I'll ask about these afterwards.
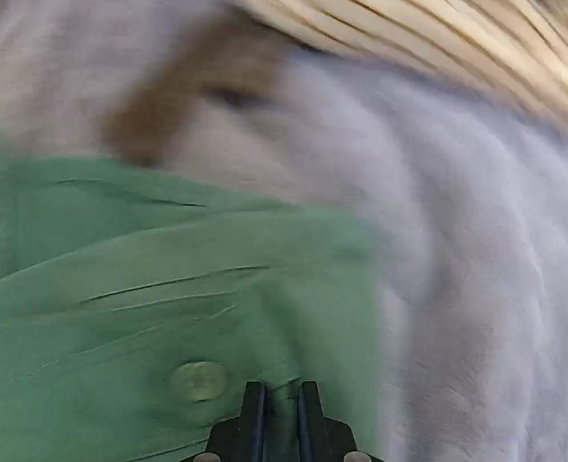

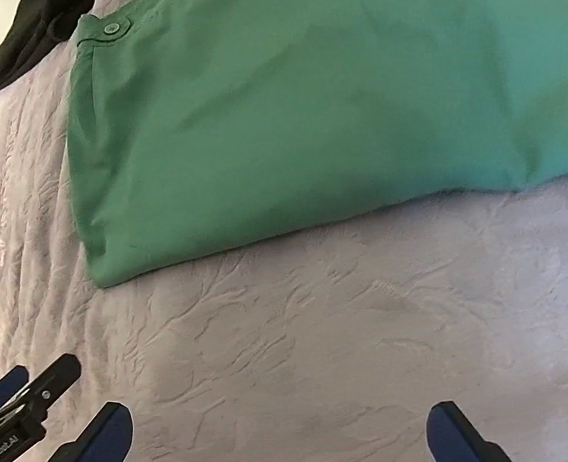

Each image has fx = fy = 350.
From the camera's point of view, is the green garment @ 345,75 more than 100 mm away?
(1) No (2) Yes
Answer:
2
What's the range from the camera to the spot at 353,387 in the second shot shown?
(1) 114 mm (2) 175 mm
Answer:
2
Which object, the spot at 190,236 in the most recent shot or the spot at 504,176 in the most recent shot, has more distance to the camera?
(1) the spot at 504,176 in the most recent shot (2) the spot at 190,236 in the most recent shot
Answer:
2
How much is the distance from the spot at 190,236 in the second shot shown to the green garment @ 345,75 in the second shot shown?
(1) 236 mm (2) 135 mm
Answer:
2
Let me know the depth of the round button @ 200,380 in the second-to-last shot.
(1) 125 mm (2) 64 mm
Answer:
1
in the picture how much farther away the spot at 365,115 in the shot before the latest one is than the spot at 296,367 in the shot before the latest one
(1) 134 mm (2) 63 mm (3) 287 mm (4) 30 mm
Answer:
2
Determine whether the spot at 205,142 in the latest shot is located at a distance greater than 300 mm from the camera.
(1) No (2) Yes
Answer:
1
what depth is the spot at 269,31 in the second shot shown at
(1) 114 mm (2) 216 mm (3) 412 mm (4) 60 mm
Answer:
2
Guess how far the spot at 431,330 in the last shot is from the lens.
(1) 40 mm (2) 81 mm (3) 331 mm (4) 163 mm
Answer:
4
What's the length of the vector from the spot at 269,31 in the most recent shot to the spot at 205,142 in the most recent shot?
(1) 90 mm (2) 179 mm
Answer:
1
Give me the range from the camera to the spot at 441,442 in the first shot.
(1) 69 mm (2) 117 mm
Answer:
2
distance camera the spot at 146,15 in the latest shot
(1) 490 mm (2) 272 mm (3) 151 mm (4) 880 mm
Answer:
2
